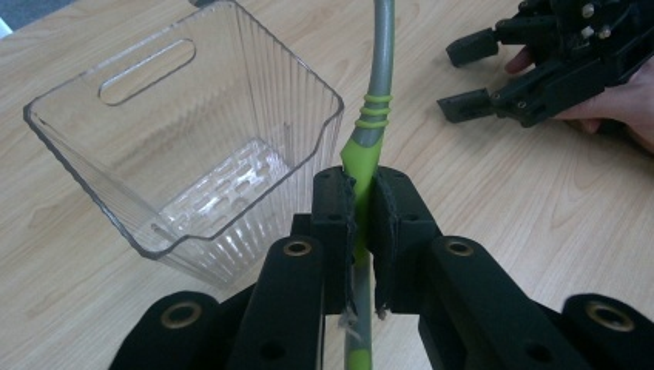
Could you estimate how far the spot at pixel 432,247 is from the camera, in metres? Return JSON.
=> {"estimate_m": 0.074}
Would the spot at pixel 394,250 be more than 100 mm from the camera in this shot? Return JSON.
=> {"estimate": false}
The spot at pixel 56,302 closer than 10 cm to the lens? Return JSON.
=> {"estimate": false}
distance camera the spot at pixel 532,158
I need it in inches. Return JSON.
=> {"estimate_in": 11.0}
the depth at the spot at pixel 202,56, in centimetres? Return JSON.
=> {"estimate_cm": 18.7}
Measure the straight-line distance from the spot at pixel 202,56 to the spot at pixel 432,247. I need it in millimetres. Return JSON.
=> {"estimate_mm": 171}
